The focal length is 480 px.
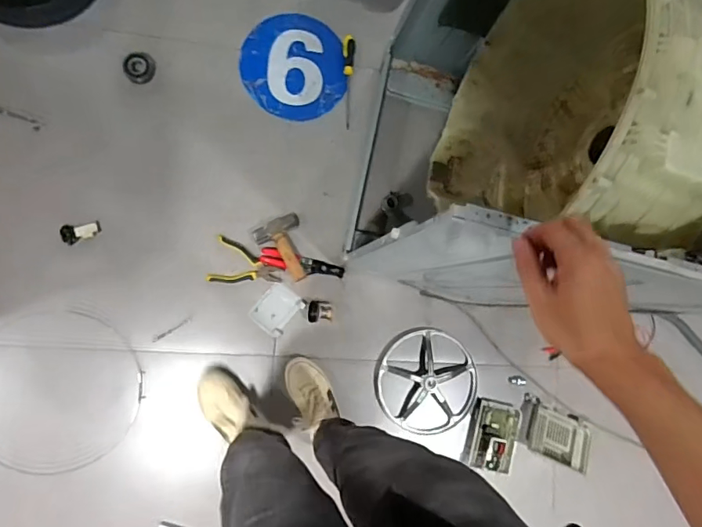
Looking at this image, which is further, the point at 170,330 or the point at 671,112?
the point at 170,330

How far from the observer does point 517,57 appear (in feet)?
3.323

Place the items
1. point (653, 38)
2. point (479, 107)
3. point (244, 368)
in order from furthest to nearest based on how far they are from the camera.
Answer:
1. point (244, 368)
2. point (479, 107)
3. point (653, 38)

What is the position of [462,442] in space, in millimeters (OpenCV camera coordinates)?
(294, 472, 1264)

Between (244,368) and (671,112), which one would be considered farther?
(244,368)

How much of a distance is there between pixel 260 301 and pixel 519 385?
73.4 centimetres

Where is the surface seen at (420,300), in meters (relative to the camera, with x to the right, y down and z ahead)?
(0.183, 0.098, 1.266)

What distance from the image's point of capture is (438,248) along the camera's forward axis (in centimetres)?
123.7

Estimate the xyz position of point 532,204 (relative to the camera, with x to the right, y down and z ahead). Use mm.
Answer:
(418, -136, 1105)

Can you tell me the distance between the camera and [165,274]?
118.7cm

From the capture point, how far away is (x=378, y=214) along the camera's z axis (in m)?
1.273

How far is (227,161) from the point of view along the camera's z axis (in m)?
1.237

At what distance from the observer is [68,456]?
3.762ft

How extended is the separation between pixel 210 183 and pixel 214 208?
0.063 metres

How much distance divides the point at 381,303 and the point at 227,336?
0.400 metres

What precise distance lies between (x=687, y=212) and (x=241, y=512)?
29.12 inches

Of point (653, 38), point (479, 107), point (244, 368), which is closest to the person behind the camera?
point (653, 38)

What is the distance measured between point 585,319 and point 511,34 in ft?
2.702

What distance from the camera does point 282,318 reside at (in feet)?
3.996

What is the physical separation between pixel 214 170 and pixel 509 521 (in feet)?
3.376

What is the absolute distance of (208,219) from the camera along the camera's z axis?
1.216 meters

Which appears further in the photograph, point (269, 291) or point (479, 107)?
point (269, 291)

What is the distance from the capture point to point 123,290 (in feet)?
3.796
